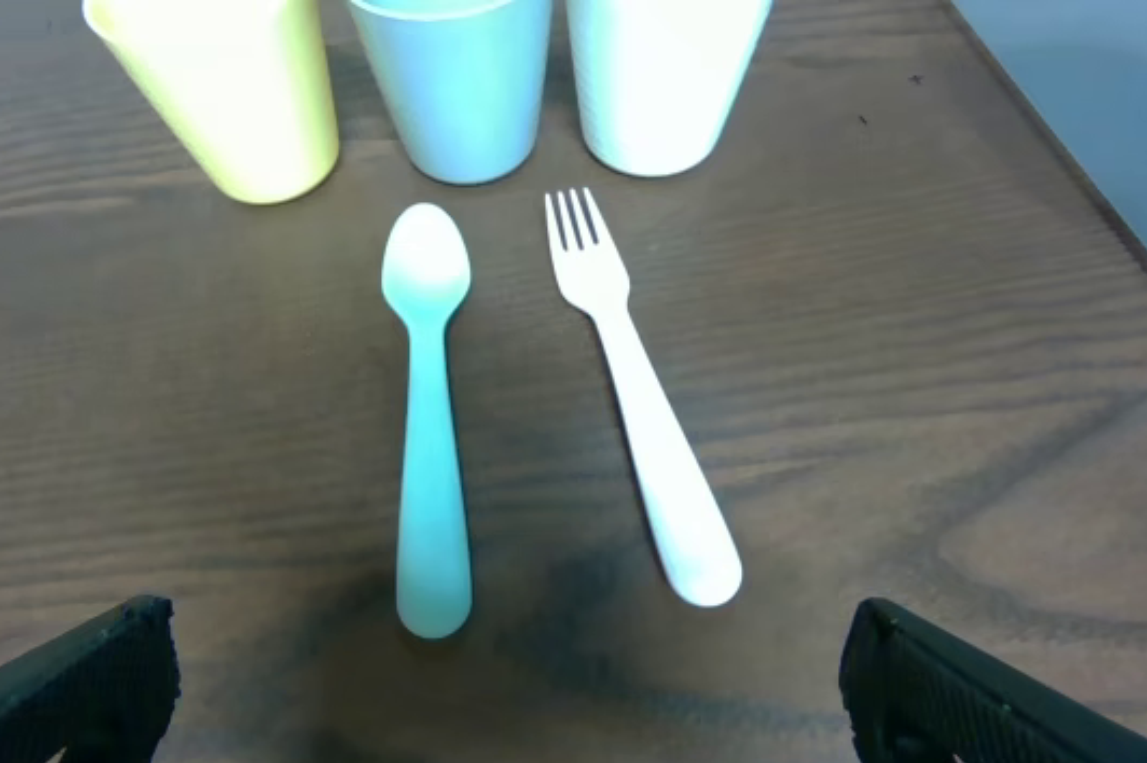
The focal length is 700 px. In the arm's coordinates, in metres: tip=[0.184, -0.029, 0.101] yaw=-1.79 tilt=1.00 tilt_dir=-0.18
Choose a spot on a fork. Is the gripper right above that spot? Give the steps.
Fork: at (697, 550)
Where the gripper would land: (521, 723)
Offset right in the image ≈ 0.052 m
Offset up in the image ≈ 0.044 m
Image right, in the arm's axes = (cos(yaw), sin(yaw)) = (cos(-1.79), sin(-1.79)) = (-0.217, -0.976)
Image up, in the arm's axes = (-sin(yaw), cos(yaw)) = (0.976, -0.217)
Move = offset right · image right + offset up · image up = 0.052 · (-0.217, -0.976) + 0.044 · (0.976, -0.217) = (0.032, -0.060) m
New position = tip + move = (0.184, -0.029) + (0.032, -0.060) = (0.216, -0.089) m
Distance to move = √(0.032² + (-0.060)²) = 0.068 m
Lined up (within 0.02 m)? 0.068 ≥ 0.02, so no
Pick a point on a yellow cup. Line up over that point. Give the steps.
Yellow cup: at (223, 57)
Where the gripper would land: (521, 723)
Offset right in the image ≈ -0.092 m
Offset up in the image ≈ 0.189 m
Image right, in the arm's axes = (cos(yaw), sin(yaw)) = (cos(-1.79), sin(-1.79)) = (-0.217, -0.976)
Image up, in the arm's axes = (-sin(yaw), cos(yaw)) = (0.976, -0.217)
Move = offset right · image right + offset up · image up = -0.092 · (-0.217, -0.976) + 0.189 · (0.976, -0.217) = (0.204, 0.049) m
New position = tip + move = (0.184, -0.029) + (0.204, 0.049) = (0.388, 0.020) m
Distance to move = √(0.204² + 0.049²) = 0.210 m
Already lined up (within 0.02 m)? 0.210 ≥ 0.02, so no
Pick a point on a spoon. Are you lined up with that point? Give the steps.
Spoon: at (423, 255)
Where the gripper would land: (521, 723)
Offset right in the image ≈ -0.034 m
Offset up in the image ≈ 0.159 m
Image right, in the arm's axes = (cos(yaw), sin(yaw)) = (cos(-1.79), sin(-1.79)) = (-0.217, -0.976)
Image up, in the arm's axes = (-sin(yaw), cos(yaw)) = (0.976, -0.217)
Move = offset right · image right + offset up · image up = -0.034 · (-0.217, -0.976) + 0.159 · (0.976, -0.217) = (0.163, -0.001) m
New position = tip + move = (0.184, -0.029) + (0.163, -0.001) = (0.347, -0.030) m
Distance to move = √(0.163² + (-0.001)²) = 0.163 m
Lined up (within 0.02 m)? 0.163 ≥ 0.02, so no
